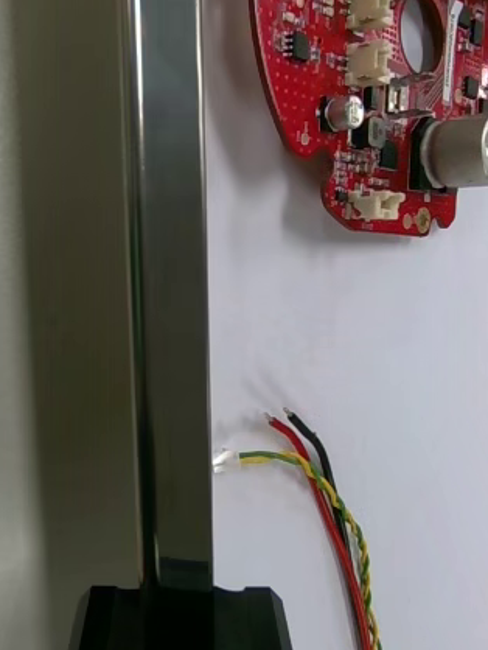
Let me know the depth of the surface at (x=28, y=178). Roughly 11.1 centimetres from the viewpoint.
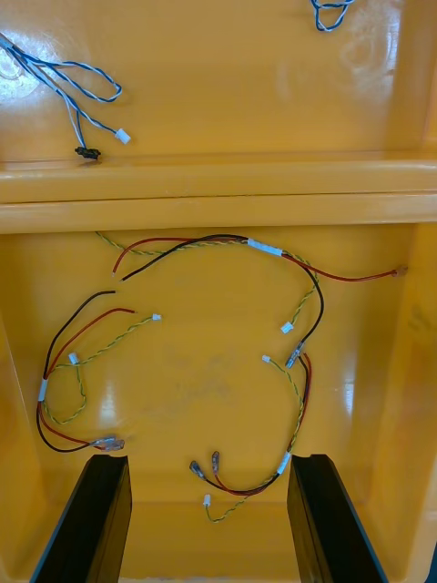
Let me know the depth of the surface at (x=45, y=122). Roughly 22.3 centimetres from the viewpoint.
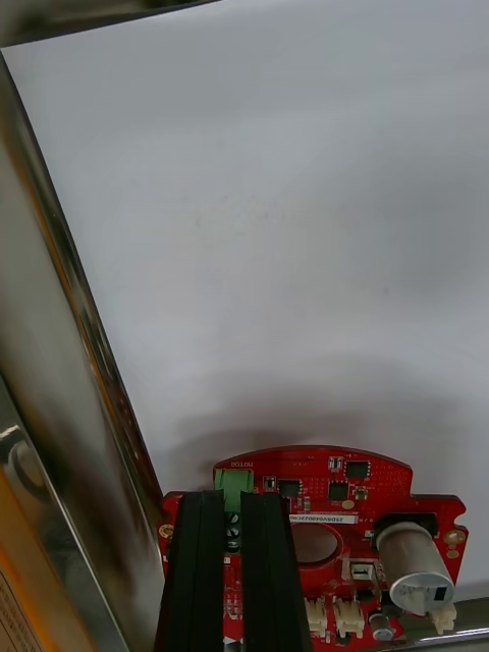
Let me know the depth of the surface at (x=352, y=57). Roughly 9.1 centimetres from the viewpoint.
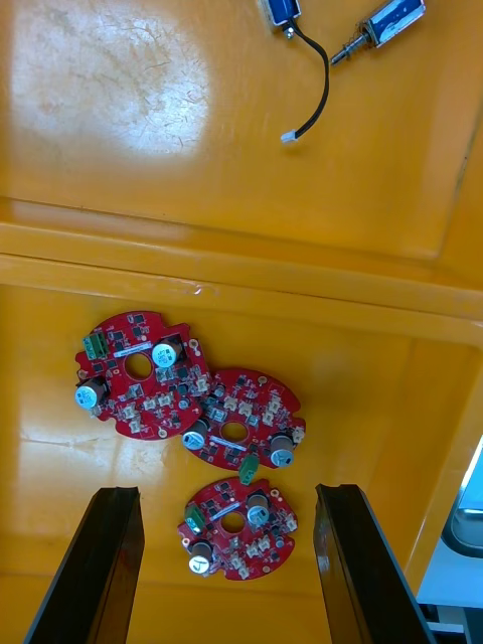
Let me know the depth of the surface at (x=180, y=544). Roughly 32.7 centimetres from the viewpoint.
